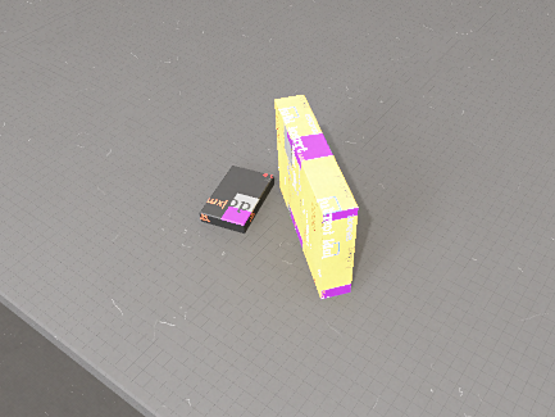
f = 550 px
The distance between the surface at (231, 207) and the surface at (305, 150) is 4in.
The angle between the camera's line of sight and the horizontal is 46 degrees.
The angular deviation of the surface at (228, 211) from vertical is 90 degrees.
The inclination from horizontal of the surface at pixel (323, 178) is 0 degrees.
